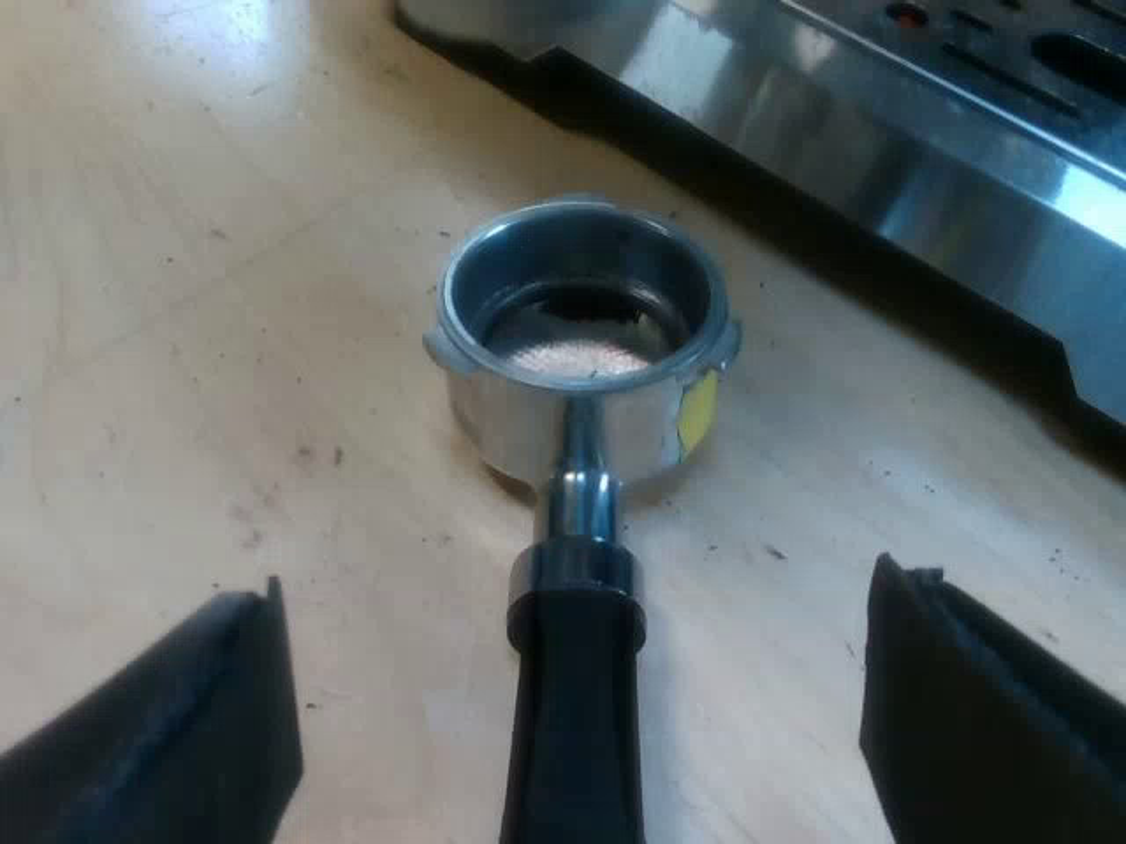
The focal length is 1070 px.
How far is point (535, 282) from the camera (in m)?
0.246
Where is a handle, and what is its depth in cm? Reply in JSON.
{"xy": [576, 637], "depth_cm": 18.8}
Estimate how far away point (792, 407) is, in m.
0.257
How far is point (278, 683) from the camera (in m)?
0.105
